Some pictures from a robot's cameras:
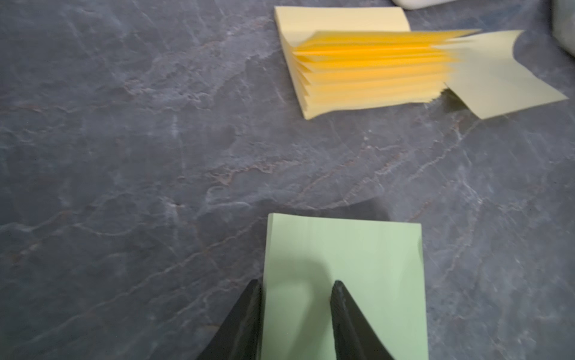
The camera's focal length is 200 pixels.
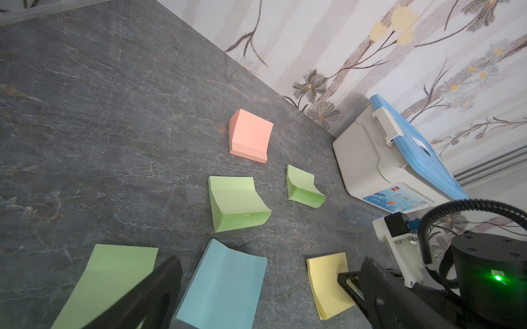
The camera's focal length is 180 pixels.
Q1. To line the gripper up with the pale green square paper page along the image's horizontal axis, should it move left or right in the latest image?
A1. left

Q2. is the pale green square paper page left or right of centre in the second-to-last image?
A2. right

